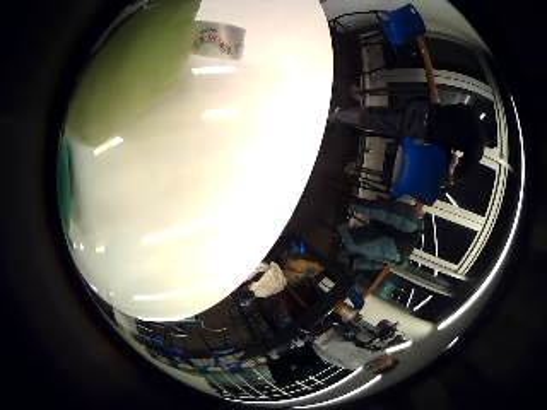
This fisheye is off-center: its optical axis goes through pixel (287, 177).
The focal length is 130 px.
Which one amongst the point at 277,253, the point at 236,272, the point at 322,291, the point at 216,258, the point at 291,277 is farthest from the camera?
the point at 322,291

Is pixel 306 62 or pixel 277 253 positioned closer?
pixel 306 62

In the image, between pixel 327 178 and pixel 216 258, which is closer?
pixel 216 258

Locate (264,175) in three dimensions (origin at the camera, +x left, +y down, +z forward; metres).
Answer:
(0.035, 0.000, 0.159)

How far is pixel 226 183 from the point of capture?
0.440ft

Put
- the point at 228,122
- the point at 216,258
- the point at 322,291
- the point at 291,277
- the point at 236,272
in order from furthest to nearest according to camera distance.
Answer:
the point at 322,291, the point at 291,277, the point at 236,272, the point at 216,258, the point at 228,122

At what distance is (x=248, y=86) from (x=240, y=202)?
13.6 cm

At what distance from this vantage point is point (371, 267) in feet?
3.00

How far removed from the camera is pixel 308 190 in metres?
1.31

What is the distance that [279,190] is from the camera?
17.9 centimetres

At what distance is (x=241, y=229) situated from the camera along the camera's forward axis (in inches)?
6.21

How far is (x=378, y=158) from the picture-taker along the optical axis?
1.90 m

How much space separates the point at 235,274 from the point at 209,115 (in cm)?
23.0

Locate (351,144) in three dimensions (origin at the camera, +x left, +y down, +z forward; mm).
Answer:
(-819, -422, 1639)

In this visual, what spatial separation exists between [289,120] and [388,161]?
2.20 metres

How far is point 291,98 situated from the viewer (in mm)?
154

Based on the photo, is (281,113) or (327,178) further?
(327,178)

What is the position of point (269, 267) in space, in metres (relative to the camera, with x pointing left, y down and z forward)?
(0.179, 0.738, 0.878)

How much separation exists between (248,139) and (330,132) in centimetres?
136.8

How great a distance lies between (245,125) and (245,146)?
0.02 meters

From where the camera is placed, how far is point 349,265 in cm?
101.4

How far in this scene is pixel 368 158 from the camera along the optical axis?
201.6 cm

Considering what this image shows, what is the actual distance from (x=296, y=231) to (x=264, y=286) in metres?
0.66
